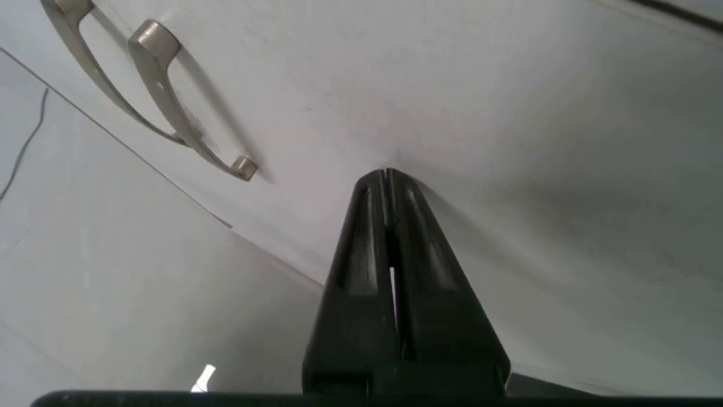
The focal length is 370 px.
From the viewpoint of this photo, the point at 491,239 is 20.1 centimetres away.
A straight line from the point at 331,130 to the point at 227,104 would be 8.7 centimetres long.
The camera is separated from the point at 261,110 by 21.9 centimetres.
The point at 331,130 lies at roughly 19.5 centimetres from the camera.
